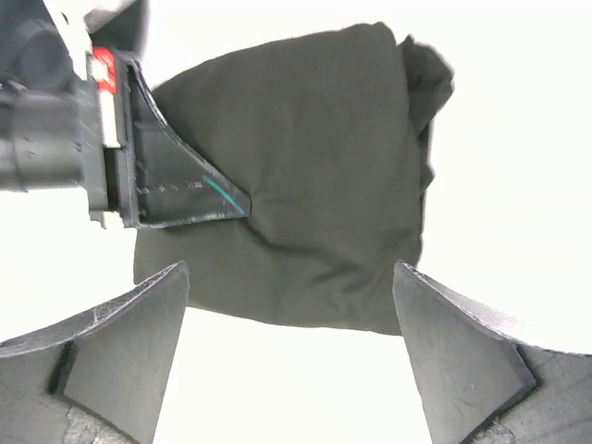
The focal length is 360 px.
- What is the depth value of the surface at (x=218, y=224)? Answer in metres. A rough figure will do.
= 0.27
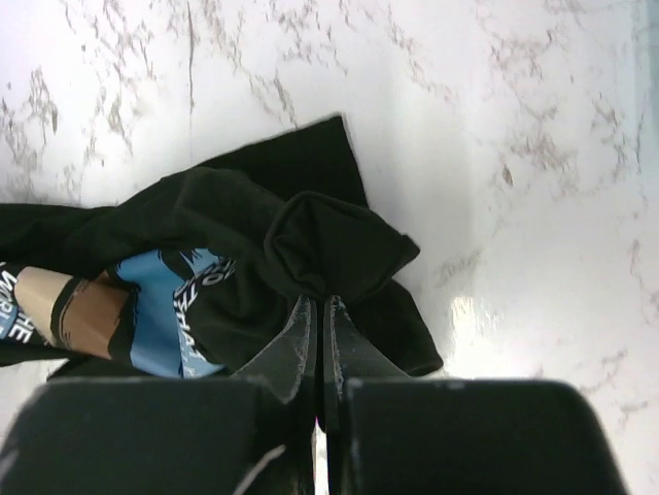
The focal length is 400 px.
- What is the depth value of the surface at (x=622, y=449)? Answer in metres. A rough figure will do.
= 0.26
